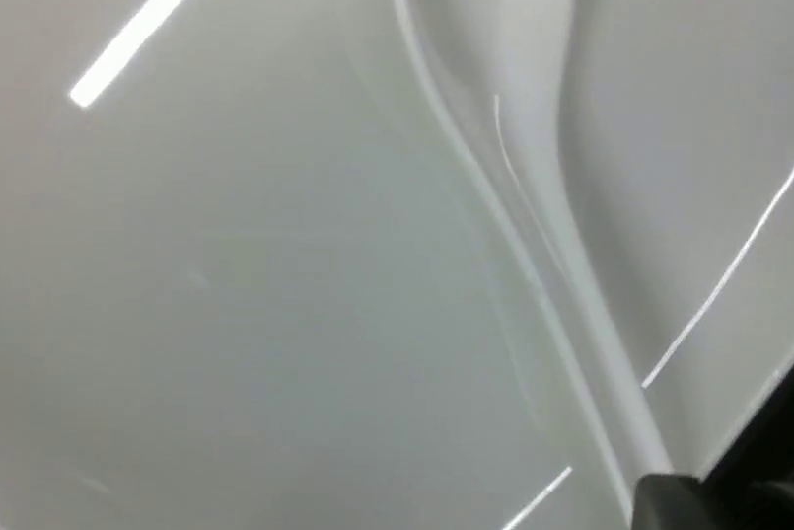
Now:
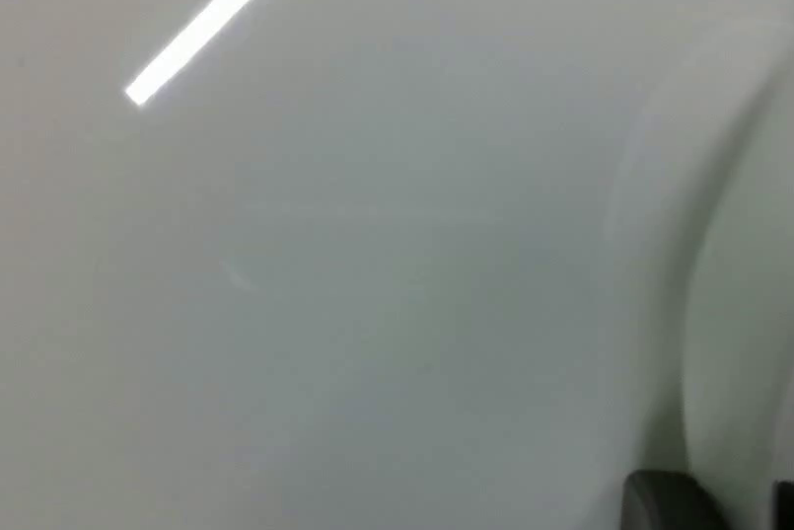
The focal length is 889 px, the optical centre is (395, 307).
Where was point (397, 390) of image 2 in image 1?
[265, 160]
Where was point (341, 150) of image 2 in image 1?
[221, 4]
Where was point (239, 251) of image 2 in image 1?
[156, 70]
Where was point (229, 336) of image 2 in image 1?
[153, 125]
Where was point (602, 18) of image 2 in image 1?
out of view
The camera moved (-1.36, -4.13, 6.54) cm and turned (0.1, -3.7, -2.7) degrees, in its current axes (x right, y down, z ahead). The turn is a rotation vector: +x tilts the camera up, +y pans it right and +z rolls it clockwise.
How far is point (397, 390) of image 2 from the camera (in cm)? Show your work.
In image 1: (265, 160)
Lens distortion: small
Corrected for the turn = (265, 160) rotated by (-0.1, 3.7, 2.7) degrees = (330, 158)
Shift in y = 158 - 390 = -232 px
Pixels from centre = 158 - 307 = -149 px
Depth = (focal length * move down - pixels from centre * move ahead) / shift = (889 * (-4.13) - (-149) * 6.54) / (-232) = (-3671.57 - (-974.46)) / (-232) = -2697.11 / (-232) = 11.6 cm
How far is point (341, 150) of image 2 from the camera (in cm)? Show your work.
In image 1: (221, 4)
Lens distortion: small
Corrected for the turn = (221, 4) rotated by (-0.1, 3.7, 2.7) degrees = (294, 2)
Shift in y = 2 - 150 = -148 px
Pixels from centre = 2 - 307 = -305 px
Depth = (focal length * move down - pixels from centre * move ahead) / shift = (889 * (-4.13) - (-305) * 6.54) / (-148) = (-3671.57 - (-1994.7)) / (-148) = -1676.87 / (-148) = 11.3 cm
